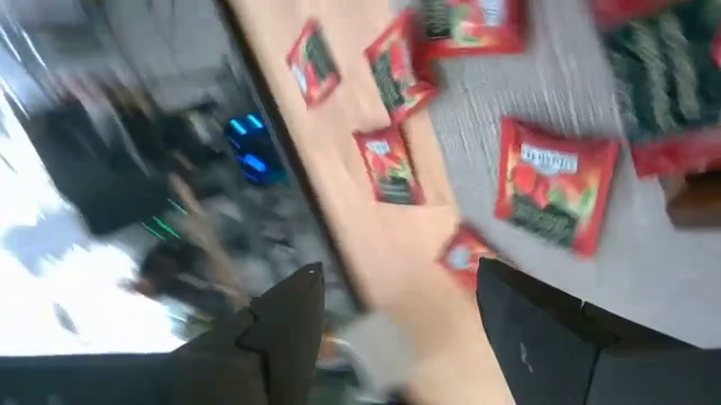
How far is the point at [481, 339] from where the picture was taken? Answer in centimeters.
around 37.0cm

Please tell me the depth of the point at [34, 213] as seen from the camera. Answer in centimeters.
around 148.5cm

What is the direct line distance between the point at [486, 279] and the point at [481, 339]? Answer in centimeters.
around 30.9cm

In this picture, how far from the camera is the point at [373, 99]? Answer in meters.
around 0.326m

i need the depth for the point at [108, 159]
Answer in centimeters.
around 162.9cm

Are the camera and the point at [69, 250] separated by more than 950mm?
yes

